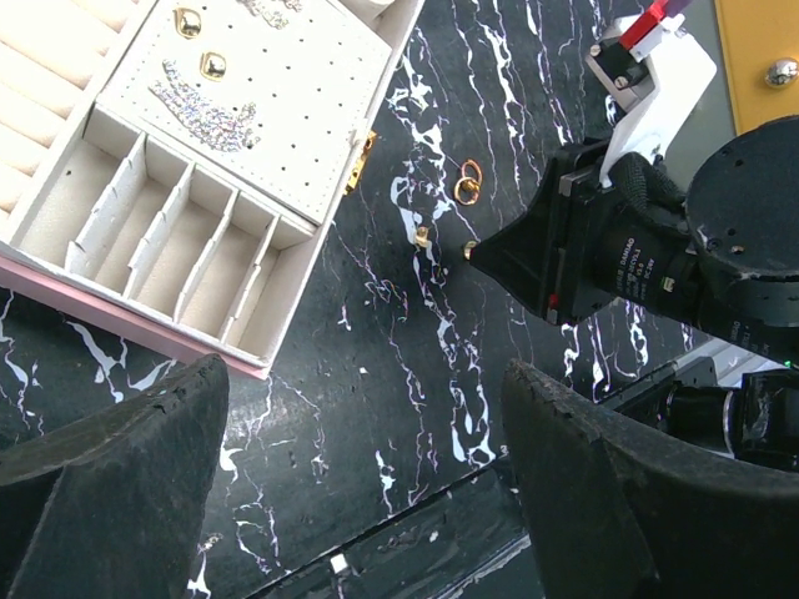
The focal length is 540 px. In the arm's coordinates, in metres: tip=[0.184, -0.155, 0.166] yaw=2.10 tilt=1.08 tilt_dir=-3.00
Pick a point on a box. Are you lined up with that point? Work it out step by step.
Box: at (44, 171)
Going straight down, the gripper lands at: (250, 362)
Error right in the picture ≈ -0.072 m
Error up in the picture ≈ 0.064 m
Picture right, in the arm's axes = (cos(yaw), sin(yaw)) = (cos(2.10), sin(2.10)) = (-0.505, 0.863)
Picture up, in the arm's axes = (-sin(yaw), cos(yaw)) = (-0.863, -0.505)
Move = error right × picture right + error up × picture up = -0.072 × (-0.505, 0.863) + 0.064 × (-0.863, -0.505) = (-0.019, -0.094) m
Goal = tip + move = (0.184, -0.155) + (-0.019, -0.094) = (0.165, -0.249) m
Length of the move = √((-0.019)² + (-0.094)²) = 0.096 m
Lined up (within 0.02 m)? 0.096 ≥ 0.02, so no
